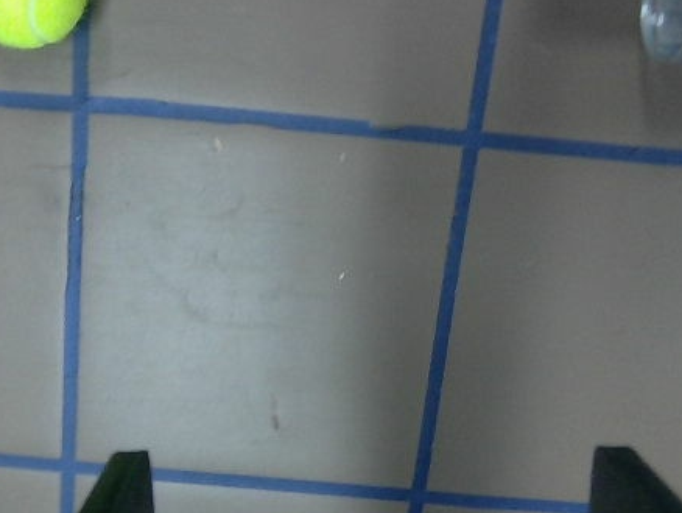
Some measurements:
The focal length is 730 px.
If I'm looking through this camera, how far away is the surface at column 172, row 100? Reply in plain English. -> The depth is 438 mm.
What distance is the surface at column 237, row 259 from the camera at? Reply in plain English. -> Roughly 458 mm from the viewpoint.
Report the depth value at the surface at column 408, row 431. Reply in plain English. -> About 484 mm from the camera.
If you measured straight from the surface at column 172, row 100 to the surface at column 674, row 99 with a ruler, what would you get? Reply in plain English. -> The distance is about 302 mm.
What's the distance to the surface at column 674, row 99 from the camera position? Reply in plain English. -> Maybe 448 mm.
